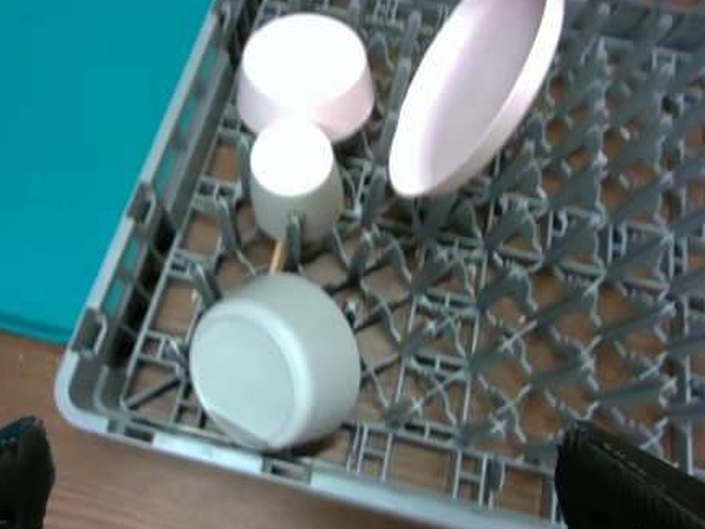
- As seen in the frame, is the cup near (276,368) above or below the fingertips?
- In the frame, the cup near (276,368) is above the fingertips.
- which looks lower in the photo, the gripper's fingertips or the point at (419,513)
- In the photo, the point at (419,513) appears lower than the gripper's fingertips.
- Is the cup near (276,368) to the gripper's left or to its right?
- From the hand's current position, the cup near (276,368) is to the left.
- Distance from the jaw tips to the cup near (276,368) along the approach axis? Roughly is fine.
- Along the tool axis, the cup near (276,368) sits beyond the tool tip by 7 inches.
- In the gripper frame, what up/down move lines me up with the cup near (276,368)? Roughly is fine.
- The gripper's vertical error to the cup near (276,368), expressed in its own frame, is 4 inches down.
